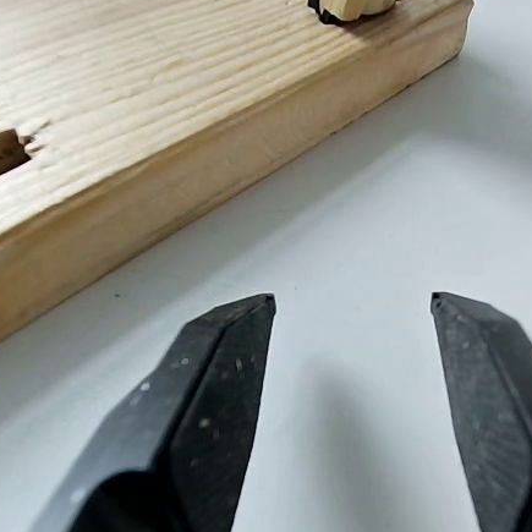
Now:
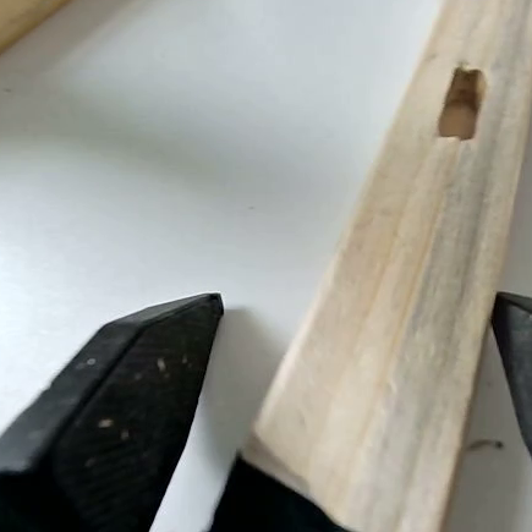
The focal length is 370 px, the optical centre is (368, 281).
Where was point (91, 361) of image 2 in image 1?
on the gripper
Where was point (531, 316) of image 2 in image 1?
on the gripper
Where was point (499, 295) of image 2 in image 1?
on the gripper
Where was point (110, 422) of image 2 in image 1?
on the gripper
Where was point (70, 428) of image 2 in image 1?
on the gripper
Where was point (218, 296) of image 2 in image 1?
on the gripper
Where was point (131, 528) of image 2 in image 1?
on the gripper
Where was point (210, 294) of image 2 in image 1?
on the gripper
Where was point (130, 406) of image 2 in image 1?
on the gripper
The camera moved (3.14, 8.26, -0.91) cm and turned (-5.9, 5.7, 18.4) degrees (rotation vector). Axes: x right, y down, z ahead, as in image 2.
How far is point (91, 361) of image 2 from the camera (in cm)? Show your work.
In image 1: it moves with the camera, so can't triangulate
Depth by eye ~ 6.1 cm
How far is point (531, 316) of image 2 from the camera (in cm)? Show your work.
In image 1: it moves with the camera, so can't triangulate
Depth by eye ~ 7.3 cm
